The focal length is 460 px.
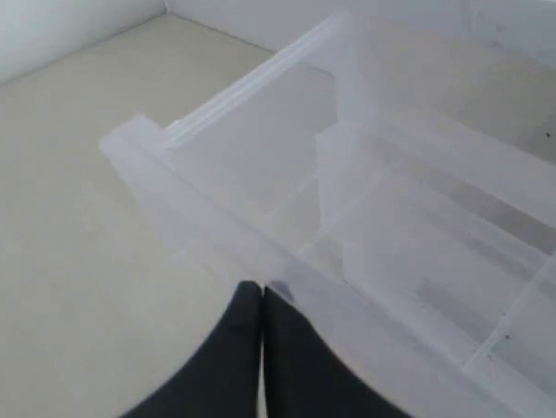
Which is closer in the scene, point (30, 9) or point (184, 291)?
point (184, 291)

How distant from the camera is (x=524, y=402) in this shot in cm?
27.6

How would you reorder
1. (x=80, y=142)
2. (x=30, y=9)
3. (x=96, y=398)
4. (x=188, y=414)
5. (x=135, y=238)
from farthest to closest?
(x=30, y=9) > (x=80, y=142) > (x=135, y=238) > (x=96, y=398) > (x=188, y=414)

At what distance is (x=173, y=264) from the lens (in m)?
0.393

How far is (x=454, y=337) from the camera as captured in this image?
0.312 m

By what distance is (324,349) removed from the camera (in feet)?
0.279

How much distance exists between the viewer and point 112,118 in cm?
59.8

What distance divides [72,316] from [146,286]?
0.060 m

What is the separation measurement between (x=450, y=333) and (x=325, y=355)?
10.27 inches

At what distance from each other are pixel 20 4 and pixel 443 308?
2.412 feet

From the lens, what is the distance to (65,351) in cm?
34.3

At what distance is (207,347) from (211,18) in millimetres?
735

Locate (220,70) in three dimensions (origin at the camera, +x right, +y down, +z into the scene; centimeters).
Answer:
(-8.5, -20.4, 66.8)

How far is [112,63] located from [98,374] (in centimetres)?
55.6

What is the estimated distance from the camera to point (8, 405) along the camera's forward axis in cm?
31.5

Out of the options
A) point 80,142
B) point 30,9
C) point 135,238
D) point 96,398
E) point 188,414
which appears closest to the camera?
point 188,414

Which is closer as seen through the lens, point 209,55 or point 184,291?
point 184,291

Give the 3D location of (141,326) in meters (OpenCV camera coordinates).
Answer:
(-0.103, 0.088, 0.351)

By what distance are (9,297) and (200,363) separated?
377 millimetres

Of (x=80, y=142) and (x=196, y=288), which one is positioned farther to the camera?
(x=80, y=142)

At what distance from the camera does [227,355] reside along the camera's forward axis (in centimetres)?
8.1

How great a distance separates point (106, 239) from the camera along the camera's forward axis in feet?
1.398

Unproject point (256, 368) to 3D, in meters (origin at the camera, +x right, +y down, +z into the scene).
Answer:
(-0.004, 0.028, 0.082)
